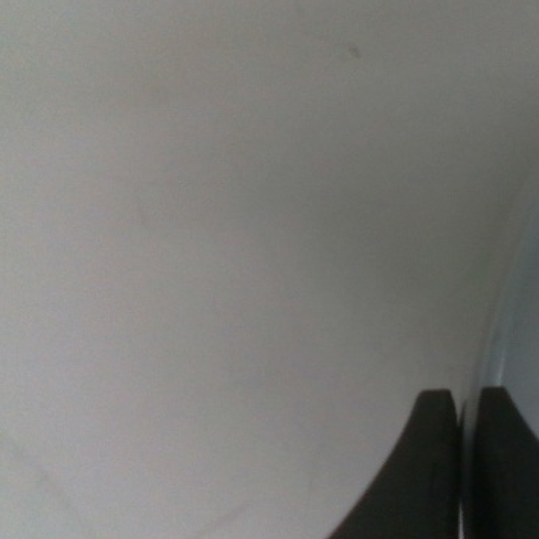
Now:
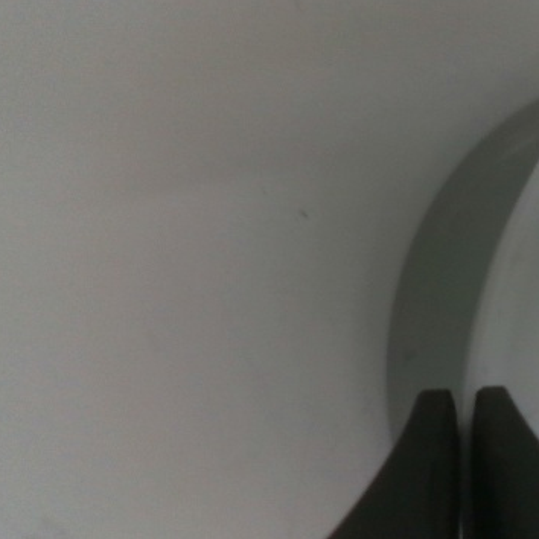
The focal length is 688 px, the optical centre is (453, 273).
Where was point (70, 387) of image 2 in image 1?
[14, 259]
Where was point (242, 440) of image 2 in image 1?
[253, 348]
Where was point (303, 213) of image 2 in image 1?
[351, 35]
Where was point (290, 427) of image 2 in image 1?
[317, 335]
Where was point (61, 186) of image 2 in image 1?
out of view
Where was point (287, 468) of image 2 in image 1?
[311, 388]
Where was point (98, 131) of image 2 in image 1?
out of view
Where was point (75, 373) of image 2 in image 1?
[20, 240]
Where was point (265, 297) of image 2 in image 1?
[291, 154]
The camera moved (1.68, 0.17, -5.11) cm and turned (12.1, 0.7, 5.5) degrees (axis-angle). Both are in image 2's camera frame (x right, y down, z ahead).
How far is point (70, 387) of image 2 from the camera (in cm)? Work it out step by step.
Same point in image 1: (14, 259)
Lens distortion: small
With the camera's turn undone = (14, 259) rotated by (-12.1, -0.7, -5.5) degrees = (-1, 451)
Disparity in x = -1 - 70 = -71 px
Pixels from centre = -1 - 453 = -454 px
Depth = (focal length * move right - pixels from centre * move ahead) / disparity = (688 * 1.68 - (-454) * (-5.11)) / (-71) = (1155.84 - 2319.94) / (-71) = -1164.1 / (-71) = 16.4 cm
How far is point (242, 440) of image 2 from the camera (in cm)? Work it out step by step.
Same point in image 1: (253, 348)
Lens distortion: small
With the camera's turn undone = (253, 348) rotated by (-12.1, -0.7, -5.5) degrees = (249, 522)
Disparity in y = 522 - 440 = 82 px
Pixels from centre = 522 - 273 = 249 px
Depth = (focal length * move down - pixels from centre * move ahead) / disparity = (688 * 0.17 - 249 * (-5.11)) / 82 = (116.96 - (-1272.39)) / 82 = 1389.35 / 82 = 16.9 cm
